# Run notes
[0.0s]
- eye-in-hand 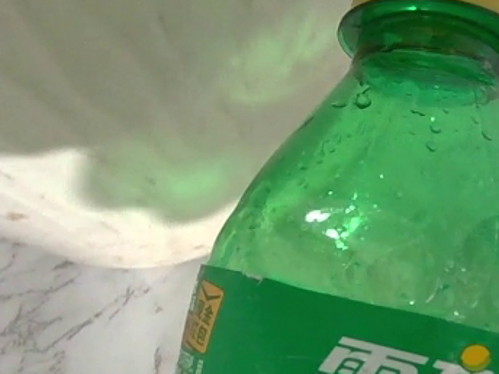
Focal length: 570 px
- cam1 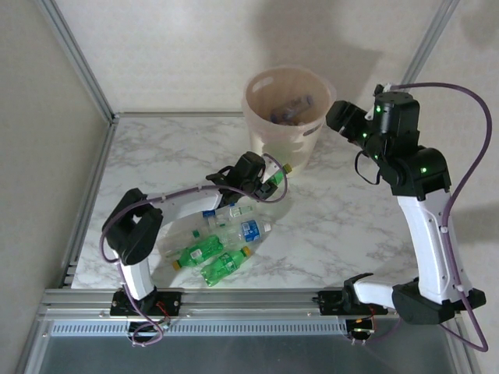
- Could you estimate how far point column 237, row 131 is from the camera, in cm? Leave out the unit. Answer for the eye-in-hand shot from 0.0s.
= 15.9
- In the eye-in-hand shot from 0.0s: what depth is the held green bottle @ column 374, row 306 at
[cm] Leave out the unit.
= 6.4
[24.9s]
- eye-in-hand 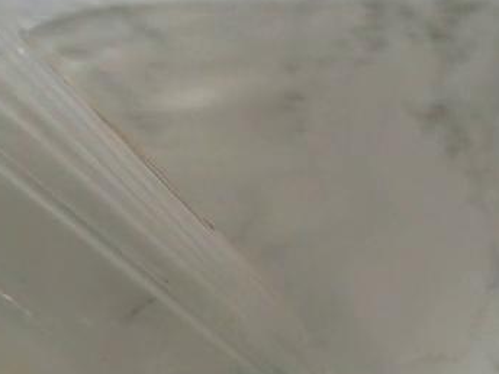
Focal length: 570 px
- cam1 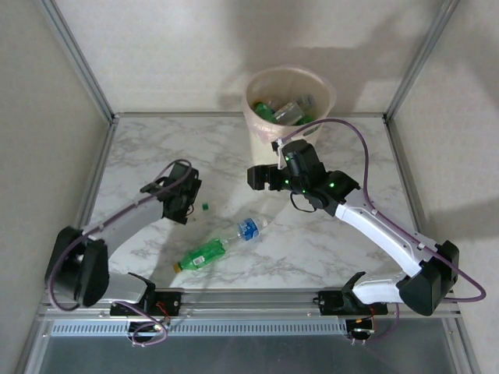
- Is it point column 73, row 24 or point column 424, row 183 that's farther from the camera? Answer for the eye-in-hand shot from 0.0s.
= point column 73, row 24
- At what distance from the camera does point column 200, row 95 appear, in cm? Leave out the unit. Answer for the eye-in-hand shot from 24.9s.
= 14.7
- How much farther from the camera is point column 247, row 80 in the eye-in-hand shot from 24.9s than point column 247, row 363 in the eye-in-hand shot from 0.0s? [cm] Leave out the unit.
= 8.1
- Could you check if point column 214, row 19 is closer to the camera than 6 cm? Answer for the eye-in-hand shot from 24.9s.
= No
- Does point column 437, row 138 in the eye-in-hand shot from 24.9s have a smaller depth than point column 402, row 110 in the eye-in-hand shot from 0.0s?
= No
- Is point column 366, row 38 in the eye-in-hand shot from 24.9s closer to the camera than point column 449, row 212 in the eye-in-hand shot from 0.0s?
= No
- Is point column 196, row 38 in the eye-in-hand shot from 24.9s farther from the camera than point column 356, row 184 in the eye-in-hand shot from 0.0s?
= Yes
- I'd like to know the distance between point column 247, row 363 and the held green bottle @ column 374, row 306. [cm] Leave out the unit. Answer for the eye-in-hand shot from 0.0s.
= 1.7
